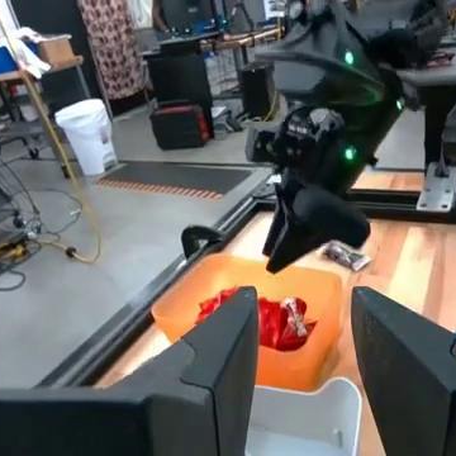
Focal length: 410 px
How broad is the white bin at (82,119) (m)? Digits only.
0.41
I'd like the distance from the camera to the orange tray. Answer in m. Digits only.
0.37
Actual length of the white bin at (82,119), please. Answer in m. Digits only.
0.62
